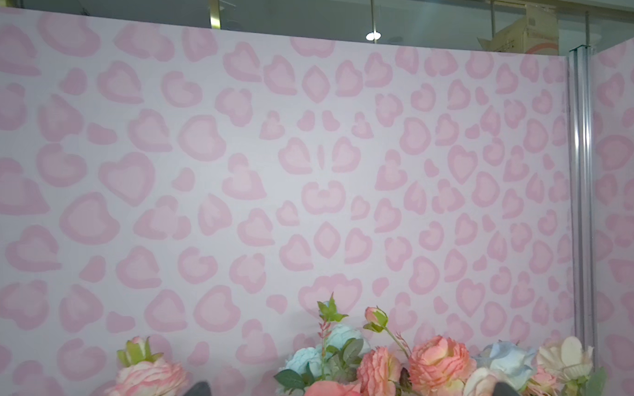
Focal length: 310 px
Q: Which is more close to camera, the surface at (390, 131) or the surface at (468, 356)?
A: the surface at (468, 356)
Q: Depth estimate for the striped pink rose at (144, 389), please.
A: roughly 30.4 centimetres
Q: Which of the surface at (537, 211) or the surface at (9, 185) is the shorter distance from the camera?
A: the surface at (9, 185)
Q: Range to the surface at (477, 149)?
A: roughly 63.7 centimetres
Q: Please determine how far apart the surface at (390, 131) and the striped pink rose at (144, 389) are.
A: roughly 52.1 centimetres
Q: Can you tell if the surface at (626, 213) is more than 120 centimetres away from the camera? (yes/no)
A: no
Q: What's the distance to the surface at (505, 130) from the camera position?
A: roughly 64.9 centimetres
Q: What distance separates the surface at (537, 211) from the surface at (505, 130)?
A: roughly 18.9 centimetres
